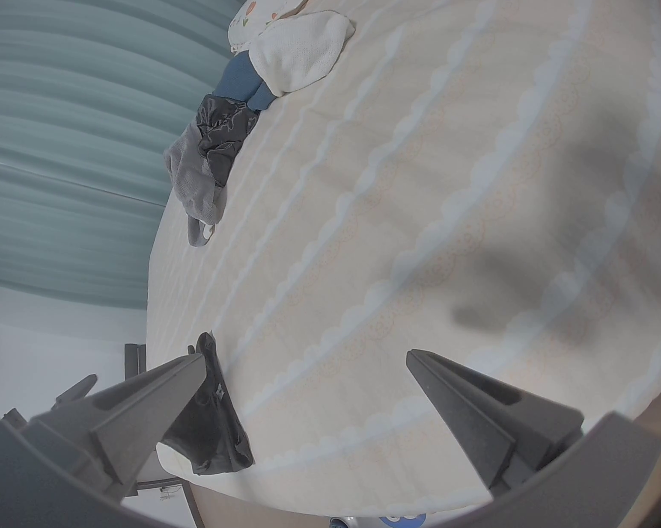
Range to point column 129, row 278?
173.0cm.
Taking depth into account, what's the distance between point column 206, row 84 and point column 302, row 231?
149.9cm.
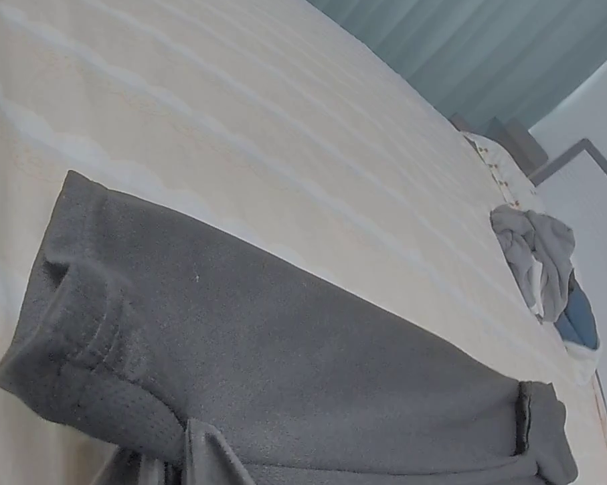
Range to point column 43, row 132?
11.2cm.
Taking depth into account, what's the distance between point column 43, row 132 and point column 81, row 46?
8.7cm.
